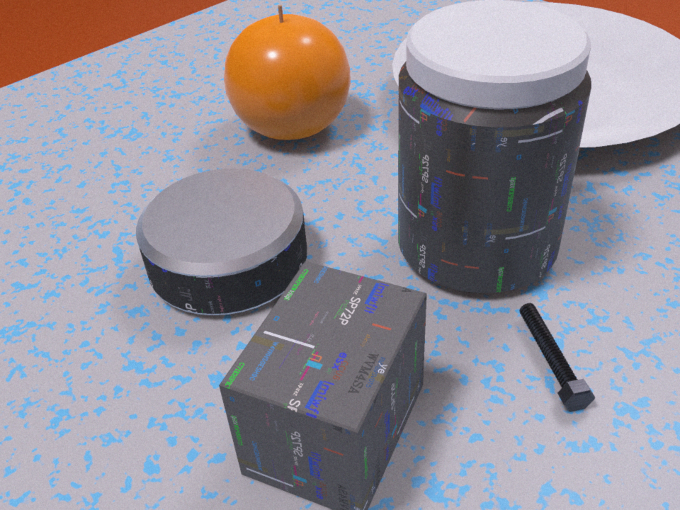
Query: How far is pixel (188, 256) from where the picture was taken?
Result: 34.5cm
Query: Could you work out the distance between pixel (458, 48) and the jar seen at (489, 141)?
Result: 4.2cm
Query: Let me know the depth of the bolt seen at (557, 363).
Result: 31.9cm
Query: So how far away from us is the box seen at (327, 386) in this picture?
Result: 25.3cm
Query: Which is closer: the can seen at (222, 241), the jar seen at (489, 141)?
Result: the jar
